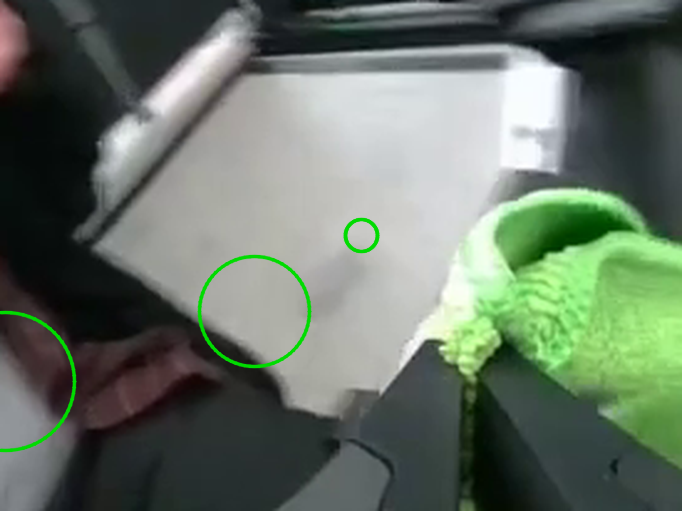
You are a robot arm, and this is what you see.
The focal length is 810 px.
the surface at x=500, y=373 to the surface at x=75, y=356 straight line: 30.6 inches.
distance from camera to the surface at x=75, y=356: 32.0 inches.
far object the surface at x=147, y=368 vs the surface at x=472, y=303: The surface at x=147, y=368.
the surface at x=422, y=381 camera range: 3.5 inches.
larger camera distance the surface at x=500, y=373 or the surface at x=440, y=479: The surface at x=500, y=373.
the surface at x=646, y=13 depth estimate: 7.4 inches.
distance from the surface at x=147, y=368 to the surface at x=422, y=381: 28.1 inches.
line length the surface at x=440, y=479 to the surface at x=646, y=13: 6.2 inches.
